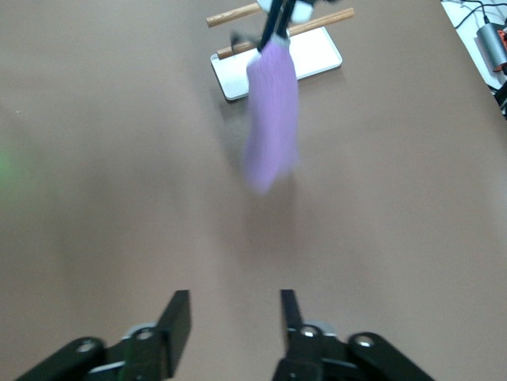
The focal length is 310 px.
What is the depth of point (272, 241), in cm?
50.1
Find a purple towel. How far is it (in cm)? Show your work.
Position in the image: (272, 142)
Opposite edges: (249, 114), (297, 115)
Span in the image = sqrt((297 - 249)^2 + (115 - 114)^2) = 48 px
True span ≈ 6.5 cm
Depth = focal length * true span / span in the image = 310 * 6.5 / 48 = 42.0 cm
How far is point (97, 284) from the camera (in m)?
0.479
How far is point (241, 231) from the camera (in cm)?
50.5
